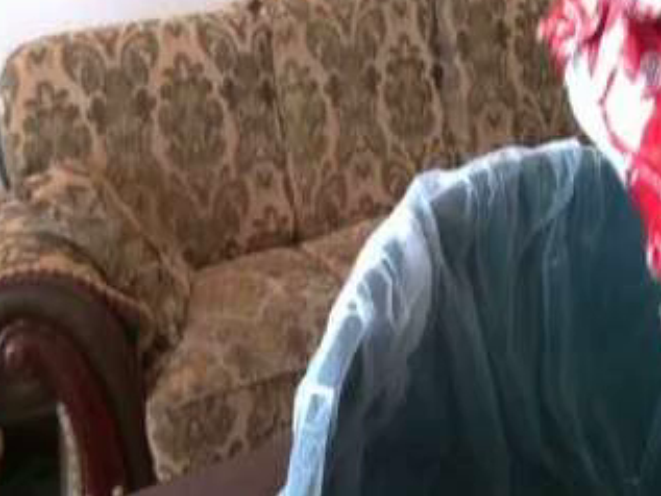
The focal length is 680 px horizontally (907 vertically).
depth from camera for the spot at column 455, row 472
0.27 m
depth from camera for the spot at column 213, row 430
1.32 m
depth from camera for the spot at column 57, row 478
1.35 m
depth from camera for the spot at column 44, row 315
1.22 m
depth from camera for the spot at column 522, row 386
0.28 m
